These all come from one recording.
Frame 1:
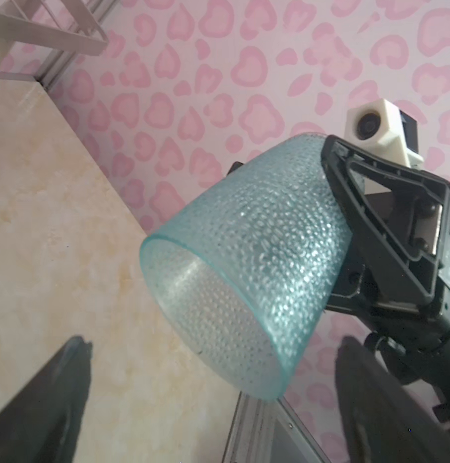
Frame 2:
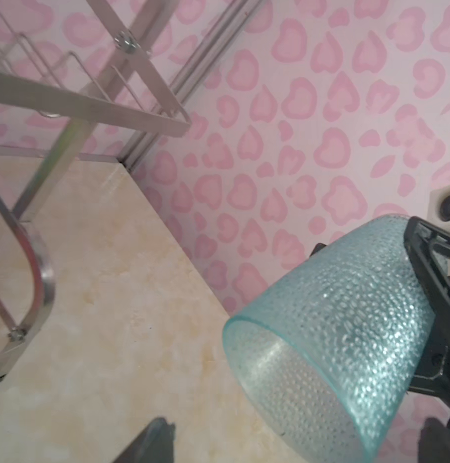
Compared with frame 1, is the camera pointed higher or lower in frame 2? higher
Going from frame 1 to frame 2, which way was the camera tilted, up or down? up
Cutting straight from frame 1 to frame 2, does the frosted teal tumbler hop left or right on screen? right
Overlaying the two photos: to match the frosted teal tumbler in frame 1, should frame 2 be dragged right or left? left
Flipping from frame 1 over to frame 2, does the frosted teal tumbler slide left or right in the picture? right
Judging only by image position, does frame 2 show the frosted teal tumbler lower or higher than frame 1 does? lower
